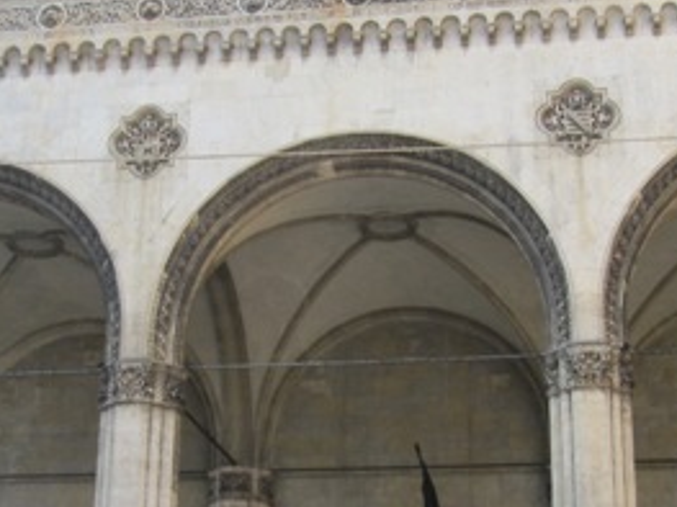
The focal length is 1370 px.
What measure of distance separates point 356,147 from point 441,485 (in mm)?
7377

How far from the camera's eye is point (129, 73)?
2115 cm

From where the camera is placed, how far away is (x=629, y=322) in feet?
78.5

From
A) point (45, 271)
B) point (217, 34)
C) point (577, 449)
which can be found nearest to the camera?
point (577, 449)

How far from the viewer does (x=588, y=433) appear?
702 inches

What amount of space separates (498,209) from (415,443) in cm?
685

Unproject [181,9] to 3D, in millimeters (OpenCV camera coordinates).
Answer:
(-2359, -3661, 21297)

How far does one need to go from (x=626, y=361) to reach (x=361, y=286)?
23.8ft

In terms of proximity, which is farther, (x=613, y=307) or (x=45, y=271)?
(x=45, y=271)

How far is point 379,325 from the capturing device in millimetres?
25744

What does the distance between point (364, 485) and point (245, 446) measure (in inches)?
89.4

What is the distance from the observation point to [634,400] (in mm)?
24194

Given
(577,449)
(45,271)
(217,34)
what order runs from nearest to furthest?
(577,449) < (217,34) < (45,271)

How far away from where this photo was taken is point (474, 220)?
22.8 meters

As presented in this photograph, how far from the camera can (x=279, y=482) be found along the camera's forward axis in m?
25.0

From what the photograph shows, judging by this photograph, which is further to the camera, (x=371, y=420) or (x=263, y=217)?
(x=371, y=420)

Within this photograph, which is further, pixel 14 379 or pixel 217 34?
pixel 14 379

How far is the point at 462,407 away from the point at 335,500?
2864 mm

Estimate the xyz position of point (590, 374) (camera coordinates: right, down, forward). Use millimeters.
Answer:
(3356, 1605, 18121)

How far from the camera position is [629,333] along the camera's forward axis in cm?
2403

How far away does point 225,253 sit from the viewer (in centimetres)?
2048

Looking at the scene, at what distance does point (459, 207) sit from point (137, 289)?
5.50m

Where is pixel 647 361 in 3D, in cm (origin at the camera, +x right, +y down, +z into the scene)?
(559, 195, 2462)
